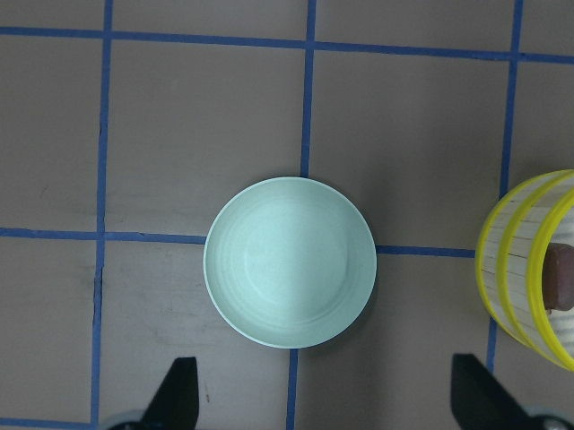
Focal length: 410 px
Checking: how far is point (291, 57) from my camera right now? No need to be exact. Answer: 50 cm
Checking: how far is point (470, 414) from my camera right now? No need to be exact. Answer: 13 cm
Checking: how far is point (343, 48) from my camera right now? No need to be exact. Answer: 50 cm
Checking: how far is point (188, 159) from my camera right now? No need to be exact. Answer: 50 cm
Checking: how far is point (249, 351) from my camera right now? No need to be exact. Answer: 51 cm
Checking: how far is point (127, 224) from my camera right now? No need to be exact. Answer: 50 cm
